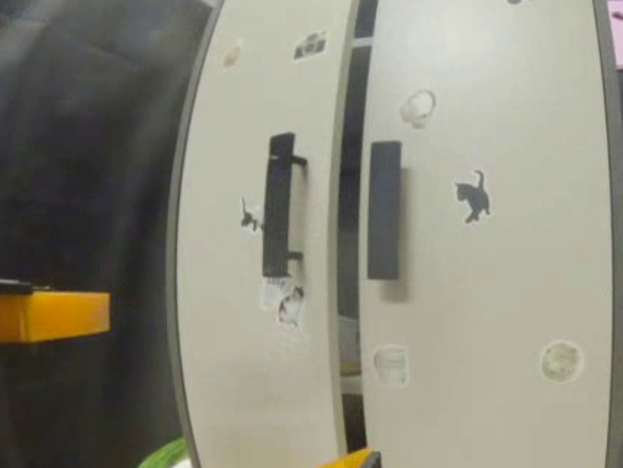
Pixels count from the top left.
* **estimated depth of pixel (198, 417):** 577 mm
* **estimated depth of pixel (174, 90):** 1323 mm
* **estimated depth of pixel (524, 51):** 421 mm
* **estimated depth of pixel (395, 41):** 498 mm
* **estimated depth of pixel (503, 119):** 423 mm
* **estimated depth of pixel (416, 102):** 474 mm
